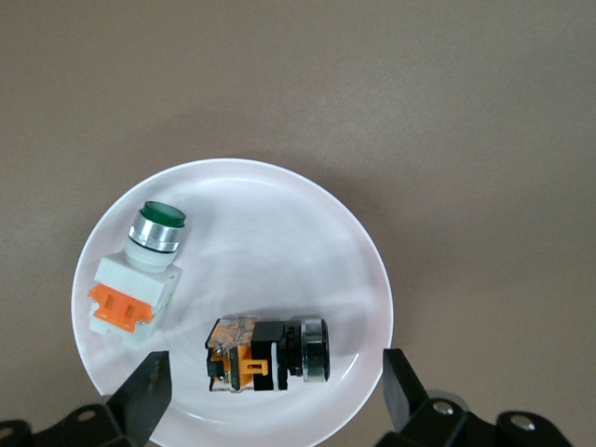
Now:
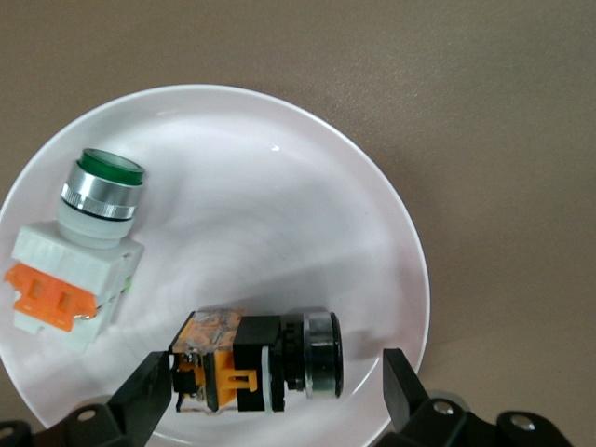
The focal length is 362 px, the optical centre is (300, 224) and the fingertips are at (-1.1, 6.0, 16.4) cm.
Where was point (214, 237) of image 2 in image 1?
[235, 263]
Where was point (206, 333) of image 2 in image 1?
[230, 334]
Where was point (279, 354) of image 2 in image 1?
[284, 348]
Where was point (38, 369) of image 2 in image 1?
[104, 361]
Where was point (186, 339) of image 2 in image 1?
[216, 338]
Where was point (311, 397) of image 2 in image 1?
[307, 380]
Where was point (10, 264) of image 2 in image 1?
[93, 284]
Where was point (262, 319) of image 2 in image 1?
[270, 324]
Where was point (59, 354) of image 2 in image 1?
[120, 350]
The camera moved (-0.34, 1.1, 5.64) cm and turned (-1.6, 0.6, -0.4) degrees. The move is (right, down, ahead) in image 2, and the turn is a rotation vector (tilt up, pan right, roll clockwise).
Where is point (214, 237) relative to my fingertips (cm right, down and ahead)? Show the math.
In image 1: (235, 263)
Lens distortion: small
Without the rotation = (235, 263) rotated by (1.6, -0.6, 0.4) degrees = (231, 252)
Shift in x = 231 - 214 = 17 px
Pixels from centre = 231 - 300 = -69 px
Depth = (focal length * move right - pixels from centre * move ahead) / shift = (362 * (-0.34) - (-69) * 5.64) / 17 = (-123.08 - (-389.16)) / 17 = 266.08 / 17 = 15.7 cm
Right of the camera = (x - centre x) * depth / focal length = (214 - 300) * 15.7 / 362 = -3.7 cm
Down from the camera = (y - centre y) * depth / focal length = (237 - 224) * 15.7 / 362 = 0.6 cm
Offset = (right, down, depth) - fingertips = (-3.7, 0.6, 15.7) - (-1.1, 6.0, 16.4) = (-2.6, -5.4, -0.7) cm
If I closed now, would that point be between the fingertips? no
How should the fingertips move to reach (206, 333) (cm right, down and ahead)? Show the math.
In image 1: (230, 334)
Lens distortion: small
Without the rotation = (230, 334) rotated by (1.6, -0.6, 0.4) degrees = (226, 323)
Shift in x = 226 - 206 = 20 px
Pixels from centre = 226 - 300 = -74 px
Depth = (focal length * move right - pixels from centre * move ahead) / shift = (362 * (-0.34) - (-74) * 5.64) / 20 = (-123.08 - (-417.36)) / 20 = 294.28 / 20 = 14.7 cm
Right of the camera = (x - centre x) * depth / focal length = (206 - 300) * 14.7 / 362 = -3.8 cm
Down from the camera = (y - centre y) * depth / focal length = (333 - 224) * 14.7 / 362 = 4.4 cm
Offset = (right, down, depth) - fingertips = (-3.8, 4.4, 14.7) - (-1.1, 6.0, 16.4) = (-2.7, -1.6, -1.7) cm
If I closed now, would that point be between the fingertips? maybe
